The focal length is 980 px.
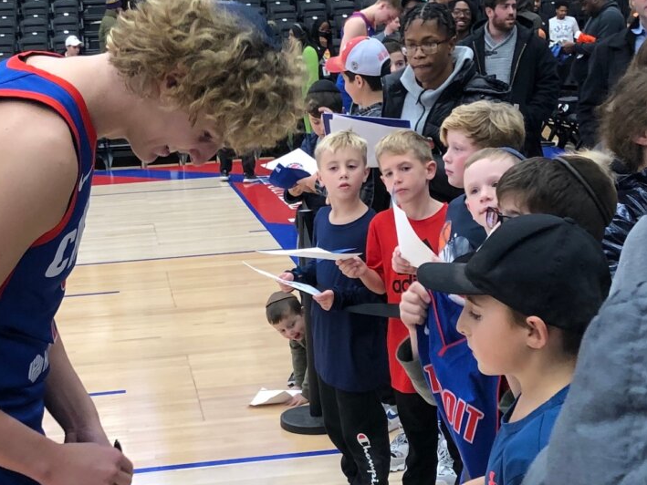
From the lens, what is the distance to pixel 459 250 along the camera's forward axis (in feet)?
7.45

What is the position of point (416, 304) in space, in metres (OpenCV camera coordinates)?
(0.22, 0.15, 2.35)

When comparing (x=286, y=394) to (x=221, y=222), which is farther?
(x=221, y=222)

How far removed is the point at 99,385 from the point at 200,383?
1.66 feet

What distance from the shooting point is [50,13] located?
14282 millimetres

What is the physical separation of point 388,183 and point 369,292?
1.27 feet

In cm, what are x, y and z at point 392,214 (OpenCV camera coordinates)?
(23, -9, 324)

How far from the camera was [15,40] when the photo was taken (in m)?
13.0

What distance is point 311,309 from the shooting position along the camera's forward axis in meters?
3.57

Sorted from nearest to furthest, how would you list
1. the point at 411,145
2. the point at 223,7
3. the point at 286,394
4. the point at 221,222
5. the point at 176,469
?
1. the point at 223,7
2. the point at 411,145
3. the point at 176,469
4. the point at 286,394
5. the point at 221,222

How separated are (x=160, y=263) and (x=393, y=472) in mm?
3882

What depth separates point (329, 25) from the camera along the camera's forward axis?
11744 mm

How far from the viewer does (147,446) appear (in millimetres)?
4083

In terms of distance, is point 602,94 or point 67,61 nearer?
point 67,61

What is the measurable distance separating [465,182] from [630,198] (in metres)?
0.53

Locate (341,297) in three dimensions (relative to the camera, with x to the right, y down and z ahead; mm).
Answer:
(59, 184, 3282)

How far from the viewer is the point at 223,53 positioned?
1.36 m

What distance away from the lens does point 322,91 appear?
4.78 m

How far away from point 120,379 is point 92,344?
652mm

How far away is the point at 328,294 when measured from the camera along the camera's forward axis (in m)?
3.19

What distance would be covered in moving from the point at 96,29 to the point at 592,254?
44.5 ft

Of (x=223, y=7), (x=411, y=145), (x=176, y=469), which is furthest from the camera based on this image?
(x=176, y=469)

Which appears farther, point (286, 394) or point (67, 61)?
point (286, 394)
